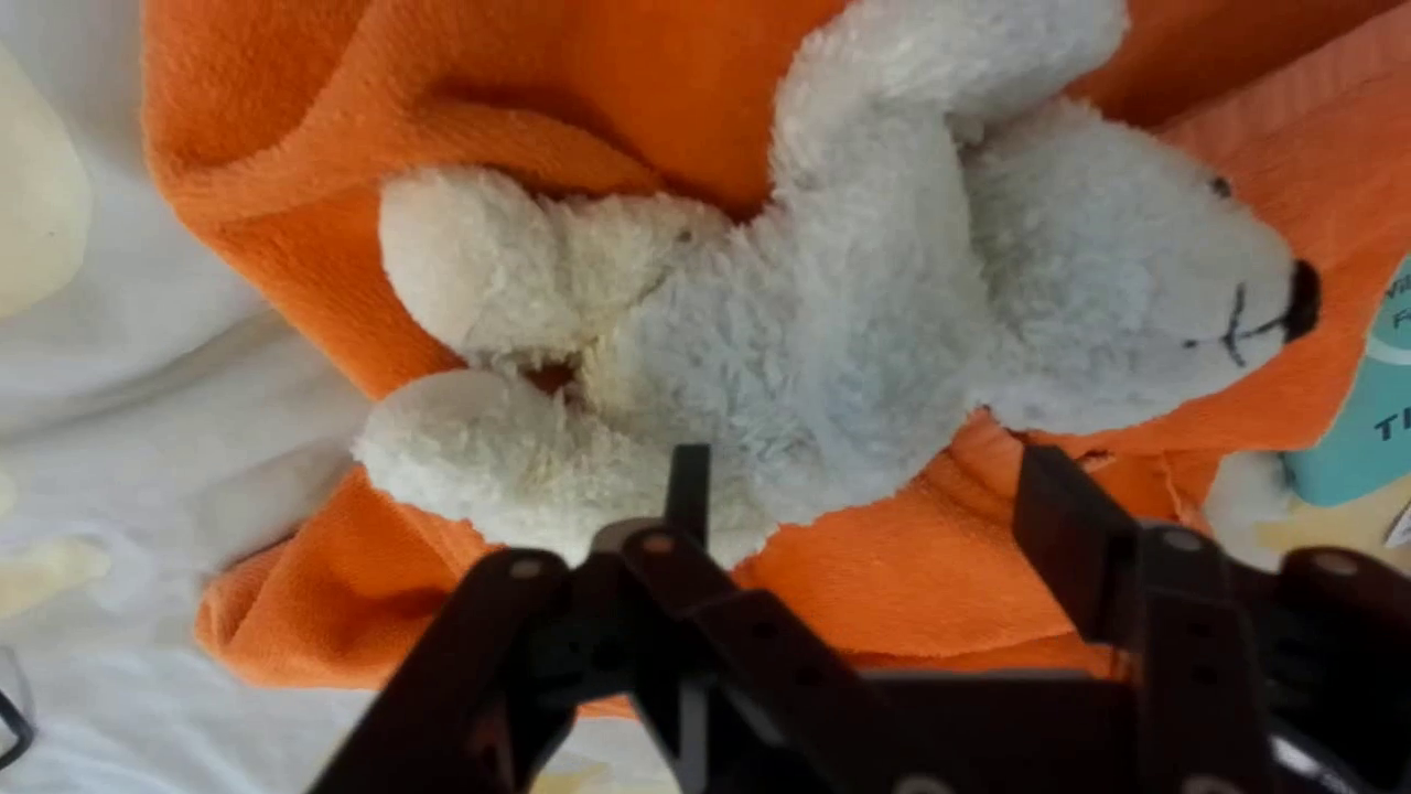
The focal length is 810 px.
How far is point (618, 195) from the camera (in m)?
0.197
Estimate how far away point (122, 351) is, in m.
0.230
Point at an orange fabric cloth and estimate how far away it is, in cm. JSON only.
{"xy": [595, 95], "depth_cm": 19.4}
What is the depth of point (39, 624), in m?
0.292
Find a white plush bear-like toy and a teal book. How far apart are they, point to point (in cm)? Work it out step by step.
White plush bear-like toy: pixel (992, 257), depth ≈ 16.8 cm
Teal book: pixel (1359, 459), depth ≈ 34.0 cm
Offset in the image plane ≈ 22.0 cm
Depth offset = 34.0 − 16.8 = 17.2 cm
Total distance = √(offset in the image plane² + depth offset²) = √(22.0² + 17.2²) = 27.9 cm
